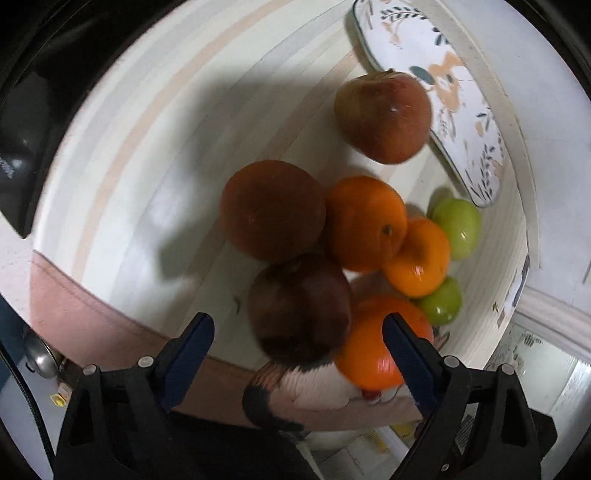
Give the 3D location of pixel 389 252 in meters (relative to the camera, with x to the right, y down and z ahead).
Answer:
(0.053, 0.001, 0.122)

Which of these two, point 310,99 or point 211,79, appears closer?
point 211,79

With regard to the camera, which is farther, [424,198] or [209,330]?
[424,198]

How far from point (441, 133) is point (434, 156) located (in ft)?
0.087

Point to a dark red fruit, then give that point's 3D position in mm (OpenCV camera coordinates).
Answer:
[299,307], at (1, 27, 107)

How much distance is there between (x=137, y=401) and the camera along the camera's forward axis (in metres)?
0.042

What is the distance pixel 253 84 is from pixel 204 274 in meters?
0.127

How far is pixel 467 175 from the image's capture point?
19.2 centimetres

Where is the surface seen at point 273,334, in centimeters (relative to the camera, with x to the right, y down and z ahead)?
(-1.2, 4.3, 11.0)

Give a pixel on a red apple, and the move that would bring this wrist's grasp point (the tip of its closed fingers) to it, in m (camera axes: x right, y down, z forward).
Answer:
(384, 116), offset (0.045, -0.103, -0.036)

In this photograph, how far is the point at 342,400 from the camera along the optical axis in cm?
21.3

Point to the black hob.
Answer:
(22, 148)

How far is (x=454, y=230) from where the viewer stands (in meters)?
0.157

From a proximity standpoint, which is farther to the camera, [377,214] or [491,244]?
[491,244]

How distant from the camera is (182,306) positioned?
0.132 meters

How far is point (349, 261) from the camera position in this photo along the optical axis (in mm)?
126

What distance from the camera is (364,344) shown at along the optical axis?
135mm

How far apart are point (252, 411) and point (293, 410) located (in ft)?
0.143

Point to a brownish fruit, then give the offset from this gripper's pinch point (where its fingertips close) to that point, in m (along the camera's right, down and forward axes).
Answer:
(273,211), offset (-0.009, -0.052, -0.037)

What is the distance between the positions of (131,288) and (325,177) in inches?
5.91

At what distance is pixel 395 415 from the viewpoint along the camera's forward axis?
0.282 meters
